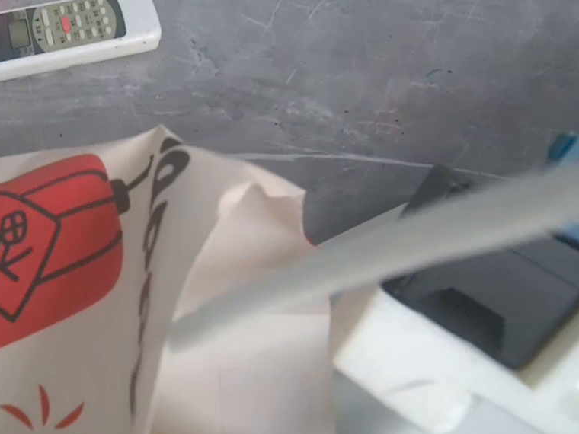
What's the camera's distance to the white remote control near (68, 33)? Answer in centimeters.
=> 34.6 cm
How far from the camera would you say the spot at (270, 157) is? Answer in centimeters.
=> 35.9 cm
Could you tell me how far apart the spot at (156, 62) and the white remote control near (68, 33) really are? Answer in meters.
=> 0.067 m
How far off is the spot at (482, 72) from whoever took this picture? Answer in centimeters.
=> 43.8 cm
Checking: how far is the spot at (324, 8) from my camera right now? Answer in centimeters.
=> 43.7 cm
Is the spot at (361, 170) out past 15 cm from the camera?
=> yes
